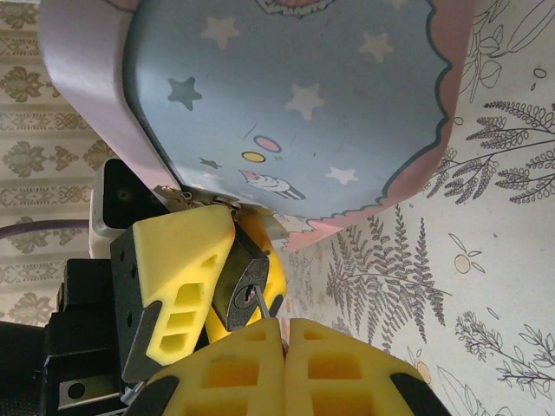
Query: For the log: distance between the floral table at (494, 260) and the padlock at (241, 276)? Tell me briefly.
Result: The distance is about 9.2 centimetres.
Query: What's the distance from my viewpoint to the pastel starred case at (295, 104)? Tell me briefly.
Result: About 6.4 centimetres.
Query: I want to know how far pixel (60, 42) is from the camera. Tell me briefly.
Result: About 6.5 centimetres from the camera.
Query: Kindly provide the distance between the pastel starred case at (295, 104) and the key at (262, 305). Tell me briefly.
Result: The distance is about 8.3 centimetres.
Query: Tell me the distance from the camera to the padlock at (241, 276). Tell me briefly.
Result: Roughly 11.5 centimetres from the viewpoint.
Query: Which one is less deep in the scene, the floral table at (494, 260) or pixel (84, 321)? Tell me briefly.
Result: The floral table at (494, 260).
